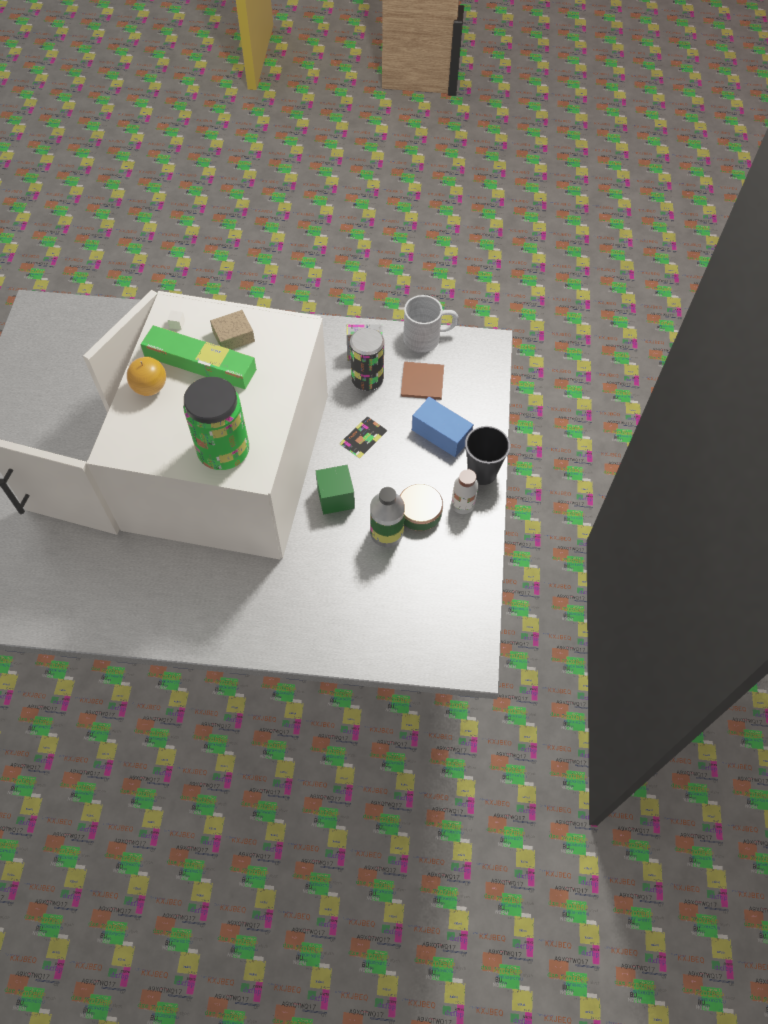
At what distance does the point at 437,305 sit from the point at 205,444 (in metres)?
0.665

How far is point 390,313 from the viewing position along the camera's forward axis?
10.274ft

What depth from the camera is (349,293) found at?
317.4cm

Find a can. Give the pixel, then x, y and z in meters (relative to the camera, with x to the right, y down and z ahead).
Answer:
(367, 359), at (-0.032, -0.292, 1.749)

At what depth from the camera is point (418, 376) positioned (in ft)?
6.069

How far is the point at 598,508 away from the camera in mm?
2763

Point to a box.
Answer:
[232,330]

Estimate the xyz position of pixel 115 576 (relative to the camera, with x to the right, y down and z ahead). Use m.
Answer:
(-0.480, 0.115, 1.634)

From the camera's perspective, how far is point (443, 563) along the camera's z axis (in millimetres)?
1654

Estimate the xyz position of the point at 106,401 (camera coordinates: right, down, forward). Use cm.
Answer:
(-51.3, -20.4, 169.0)

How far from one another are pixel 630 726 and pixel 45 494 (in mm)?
1292

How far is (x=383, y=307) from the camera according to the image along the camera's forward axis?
3.144 meters

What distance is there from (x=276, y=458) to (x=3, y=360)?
0.749m

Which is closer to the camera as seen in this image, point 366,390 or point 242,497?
point 242,497

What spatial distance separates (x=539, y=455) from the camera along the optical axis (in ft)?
9.364

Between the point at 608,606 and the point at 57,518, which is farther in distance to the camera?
the point at 608,606

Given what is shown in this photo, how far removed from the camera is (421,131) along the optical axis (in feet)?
11.778

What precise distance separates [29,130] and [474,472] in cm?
281.5

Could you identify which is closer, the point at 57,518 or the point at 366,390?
the point at 57,518
